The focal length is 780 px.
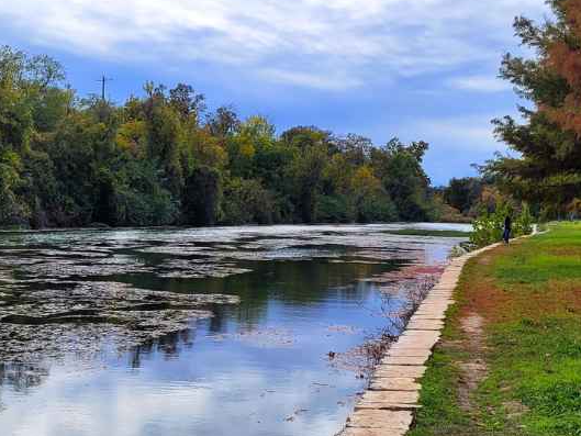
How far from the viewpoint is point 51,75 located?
5684 centimetres

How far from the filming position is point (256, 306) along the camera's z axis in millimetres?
13575

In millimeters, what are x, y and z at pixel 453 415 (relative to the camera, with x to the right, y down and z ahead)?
(1235, 1485, 6016)

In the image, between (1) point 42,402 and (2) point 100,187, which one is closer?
(1) point 42,402

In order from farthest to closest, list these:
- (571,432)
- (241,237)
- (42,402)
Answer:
1. (241,237)
2. (42,402)
3. (571,432)

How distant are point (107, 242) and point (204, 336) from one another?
25.4m

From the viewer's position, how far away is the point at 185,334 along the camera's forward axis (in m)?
10.6

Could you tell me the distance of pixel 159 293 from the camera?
1513cm

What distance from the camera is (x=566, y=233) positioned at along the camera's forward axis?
4440cm

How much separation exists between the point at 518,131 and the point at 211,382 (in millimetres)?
14812

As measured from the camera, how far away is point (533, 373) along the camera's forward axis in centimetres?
729

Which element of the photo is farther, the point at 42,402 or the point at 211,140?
the point at 211,140

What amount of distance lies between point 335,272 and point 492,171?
5209mm

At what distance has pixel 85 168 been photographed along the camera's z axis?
5689 cm

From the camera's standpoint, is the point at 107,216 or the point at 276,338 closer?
the point at 276,338

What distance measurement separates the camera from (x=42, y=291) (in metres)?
15.1

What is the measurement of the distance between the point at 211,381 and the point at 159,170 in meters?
56.8

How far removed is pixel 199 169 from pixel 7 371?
2365 inches

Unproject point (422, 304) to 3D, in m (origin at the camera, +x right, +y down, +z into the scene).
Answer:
(2.15, 1.39, 12.78)

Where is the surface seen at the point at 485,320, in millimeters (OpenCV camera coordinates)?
(2722, 1404, 10927)

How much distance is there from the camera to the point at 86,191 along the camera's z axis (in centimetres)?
5688

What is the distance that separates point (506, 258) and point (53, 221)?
1480 inches

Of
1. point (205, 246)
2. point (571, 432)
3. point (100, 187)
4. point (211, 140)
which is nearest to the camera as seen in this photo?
point (571, 432)
